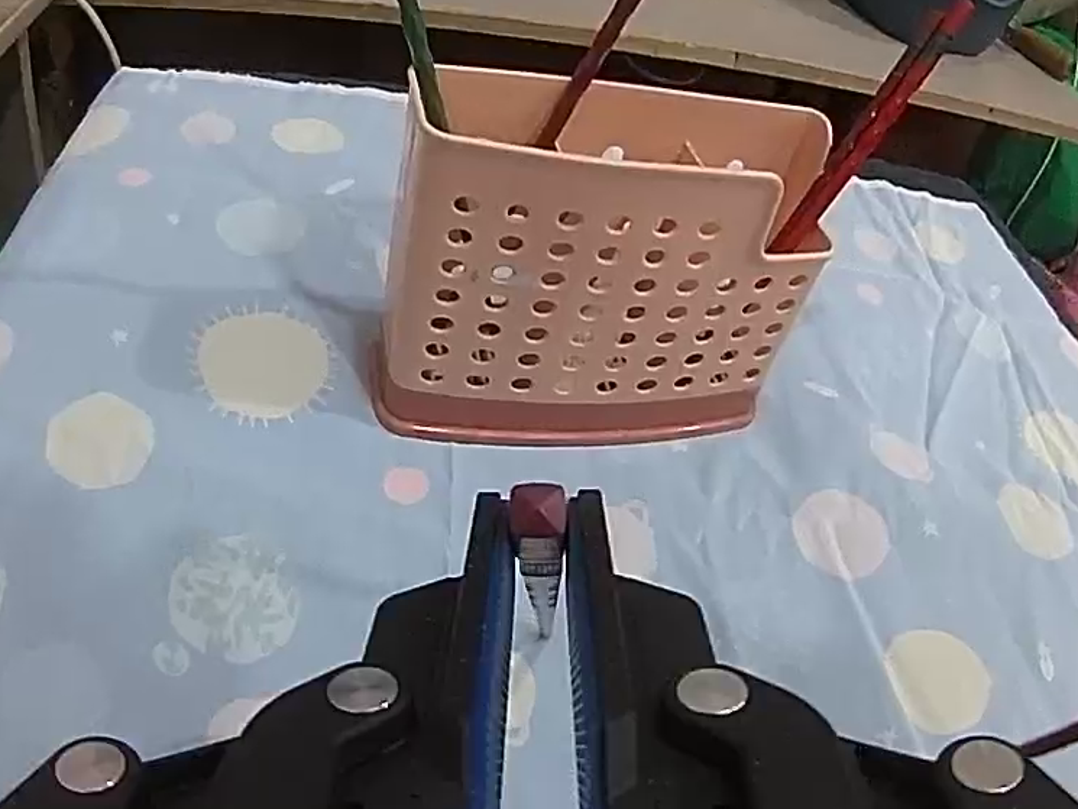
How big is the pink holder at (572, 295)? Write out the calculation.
Real size ≈ 15.9 cm
Edges: (587, 443), (629, 85)
Size in pixels = √((629 − 587)² + (443 − 85)²) = 360 px
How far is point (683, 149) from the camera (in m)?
0.39
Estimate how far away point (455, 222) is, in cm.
31.9
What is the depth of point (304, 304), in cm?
42.5
